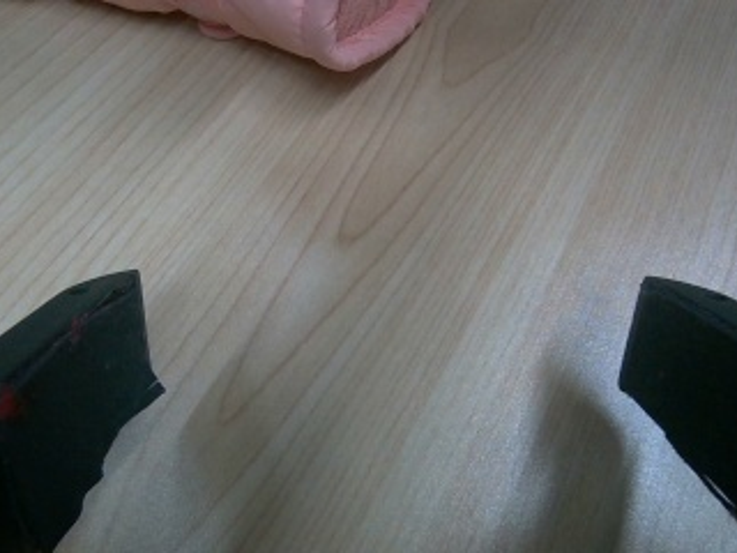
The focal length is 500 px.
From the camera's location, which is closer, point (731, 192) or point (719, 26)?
point (731, 192)

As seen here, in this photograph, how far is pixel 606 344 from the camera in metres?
0.108

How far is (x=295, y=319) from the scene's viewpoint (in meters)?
0.112

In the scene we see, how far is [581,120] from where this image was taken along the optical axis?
0.136m

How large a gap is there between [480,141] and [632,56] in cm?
5.5

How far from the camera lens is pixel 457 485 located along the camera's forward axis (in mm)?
96

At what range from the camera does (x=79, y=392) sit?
0.215 ft

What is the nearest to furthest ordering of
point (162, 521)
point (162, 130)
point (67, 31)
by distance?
1. point (162, 521)
2. point (162, 130)
3. point (67, 31)

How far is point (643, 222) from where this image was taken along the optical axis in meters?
0.122

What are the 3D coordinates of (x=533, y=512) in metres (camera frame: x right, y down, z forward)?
(0.030, 0.044, 0.094)

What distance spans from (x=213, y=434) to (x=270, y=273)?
38 mm

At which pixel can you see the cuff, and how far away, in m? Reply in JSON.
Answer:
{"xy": [312, 24], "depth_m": 0.124}

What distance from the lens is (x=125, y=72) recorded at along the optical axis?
0.492 ft

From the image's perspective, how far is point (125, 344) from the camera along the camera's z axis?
0.079 metres

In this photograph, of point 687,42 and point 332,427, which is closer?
point 332,427

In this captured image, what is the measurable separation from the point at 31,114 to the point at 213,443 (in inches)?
4.61

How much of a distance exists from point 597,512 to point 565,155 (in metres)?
0.084

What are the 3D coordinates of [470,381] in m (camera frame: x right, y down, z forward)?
(0.021, 0.022, 0.105)
